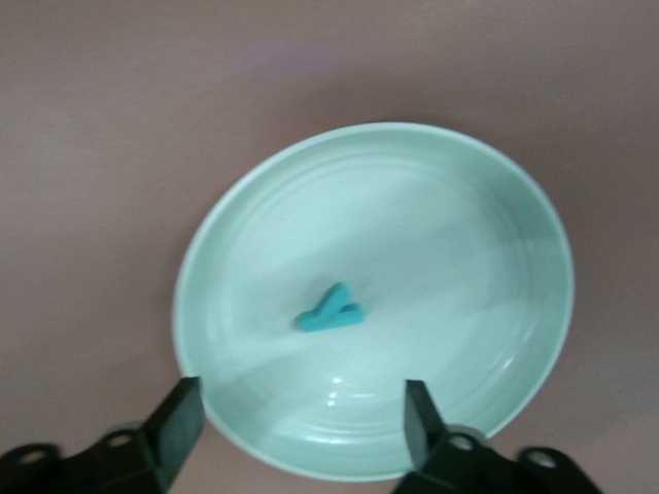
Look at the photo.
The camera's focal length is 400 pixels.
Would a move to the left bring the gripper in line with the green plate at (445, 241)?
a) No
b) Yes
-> a
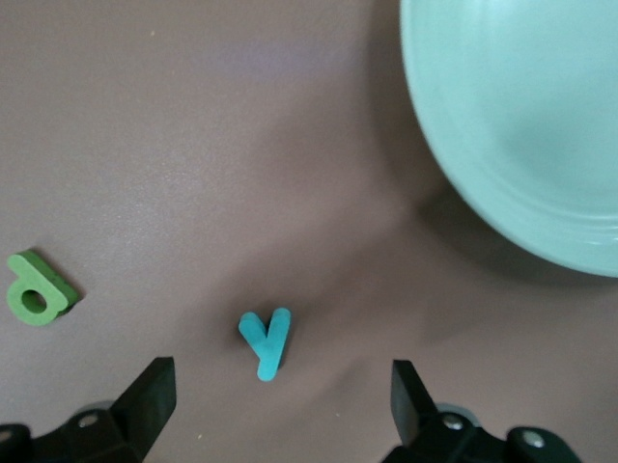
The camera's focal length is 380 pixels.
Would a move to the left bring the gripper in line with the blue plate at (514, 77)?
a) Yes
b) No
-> b
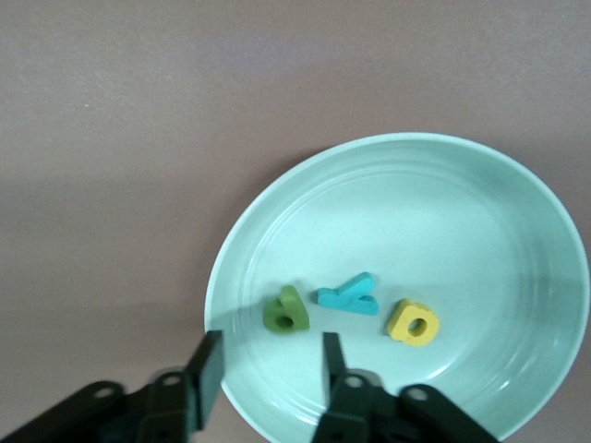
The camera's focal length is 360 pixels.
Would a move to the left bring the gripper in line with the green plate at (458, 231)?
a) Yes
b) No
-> b
